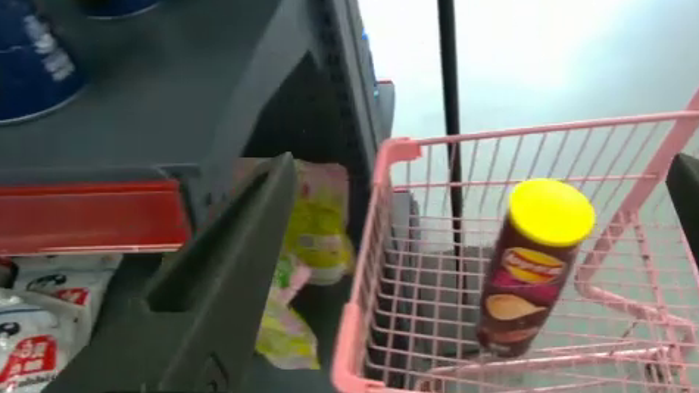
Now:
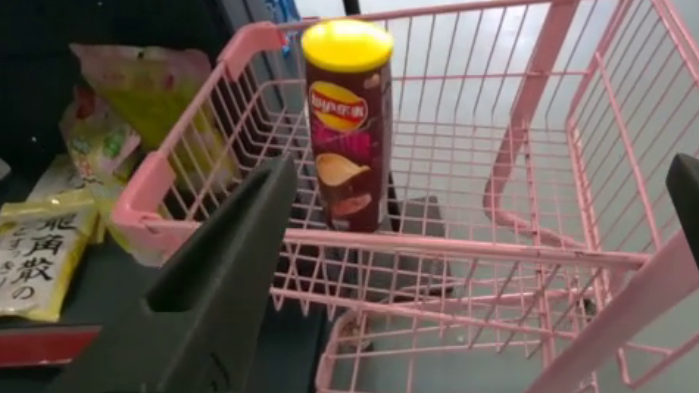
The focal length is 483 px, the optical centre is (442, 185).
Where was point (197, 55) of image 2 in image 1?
[337, 168]
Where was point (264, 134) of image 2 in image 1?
[393, 240]
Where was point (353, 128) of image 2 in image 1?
[544, 281]
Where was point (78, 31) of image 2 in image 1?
hidden
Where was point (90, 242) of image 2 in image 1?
hidden
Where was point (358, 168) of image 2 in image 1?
[534, 308]
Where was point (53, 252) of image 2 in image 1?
hidden
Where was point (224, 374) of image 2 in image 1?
on the gripper
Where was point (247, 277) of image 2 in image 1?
on the gripper
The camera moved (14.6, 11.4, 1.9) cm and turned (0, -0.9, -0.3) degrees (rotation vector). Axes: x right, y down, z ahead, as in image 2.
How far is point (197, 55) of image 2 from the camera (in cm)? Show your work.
Match in image 1: (337, 168)
Lens distortion: small
With the camera's turn undone = (337, 168) rotated by (0, 0.9, 0.3) degrees = (345, 168)
Disparity in x = 345 - 197 = 148 px
Pixels from centre = 345 - 442 = -97 px
Depth = (focal length · move right - pixels from centre · move ahead) / disparity = (483 · 14.6 - (-97) · 1.9) / 148 = (7051.8 - (-184.3)) / 148 = 7236.1 / 148 = 48.9 cm
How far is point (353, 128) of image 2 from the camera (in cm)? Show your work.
Match in image 1: (544, 281)
Lens distortion: small
With the camera's turn undone = (544, 281) rotated by (0, 0.9, 0.3) degrees = (551, 282)
Disparity in x = 551 - 353 = 198 px
Pixels from centre = 551 - 442 = 109 px
Depth = (focal length · move right - pixels from centre · move ahead) / disparity = (483 · 14.6 - 109 · 1.9) / 198 = (7051.8 - 207.1) / 198 = 6844.7 / 198 = 34.6 cm
